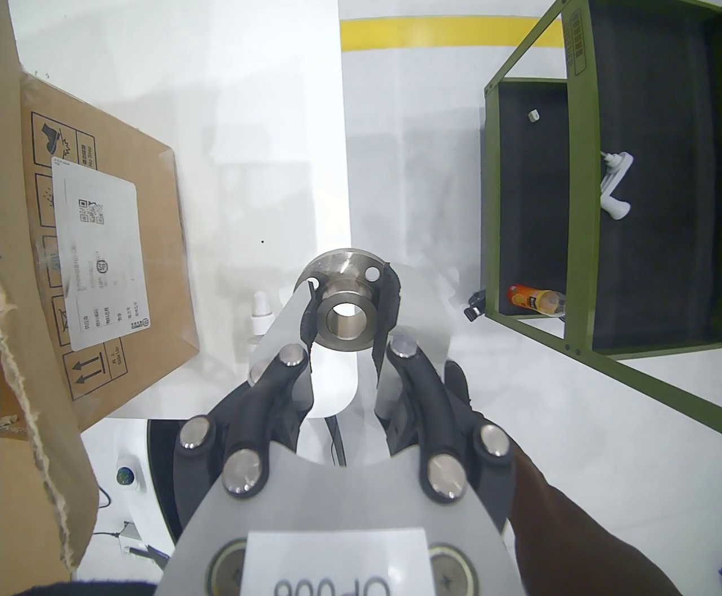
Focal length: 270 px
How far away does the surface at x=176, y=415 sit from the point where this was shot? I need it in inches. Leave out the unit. 13.1
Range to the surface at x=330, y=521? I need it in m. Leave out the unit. 0.050
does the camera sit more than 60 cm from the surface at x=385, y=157 yes
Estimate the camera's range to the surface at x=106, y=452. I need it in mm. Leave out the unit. 1026
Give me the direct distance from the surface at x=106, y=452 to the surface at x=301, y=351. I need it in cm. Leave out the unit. 150.6
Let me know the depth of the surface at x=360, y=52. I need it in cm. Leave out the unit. 81.6
